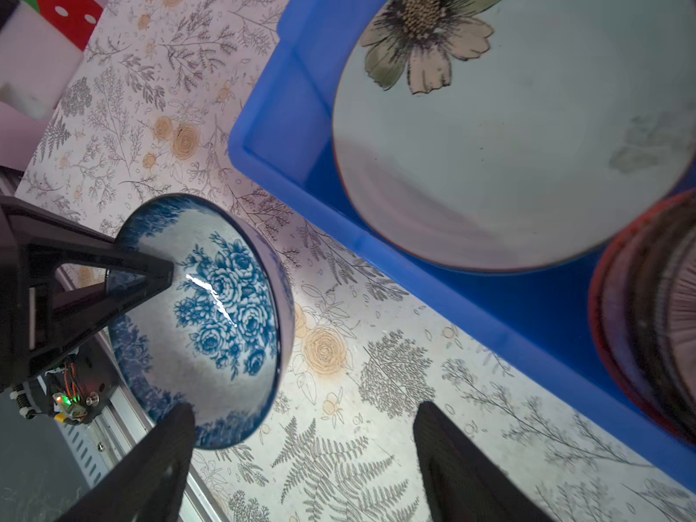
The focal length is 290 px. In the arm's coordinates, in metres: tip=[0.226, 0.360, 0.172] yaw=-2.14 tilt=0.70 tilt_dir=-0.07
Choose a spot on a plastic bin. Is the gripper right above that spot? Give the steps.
Plastic bin: at (525, 312)
Where the gripper would land: (372, 345)
Offset right in the image ≈ 0.106 m
Offset up in the image ≈ 0.027 m
Image right, in the arm's axes = (cos(yaw), sin(yaw)) = (cos(-2.14), sin(-2.14)) = (-0.539, -0.842)
Image up, in the arm's axes = (-sin(yaw), cos(yaw)) = (0.842, -0.539)
Move = offset right × image right + offset up × image up = 0.106 × (-0.539, -0.842) + 0.027 × (0.842, -0.539) = (-0.034, -0.104) m
Target = tip + move = (0.226, 0.360) + (-0.034, -0.104) = (0.192, 0.256) m
Distance to move = √((-0.034)² + (-0.104)²) = 0.109 m
Lined up (within 0.02 m)? 0.109 ≥ 0.02, so no
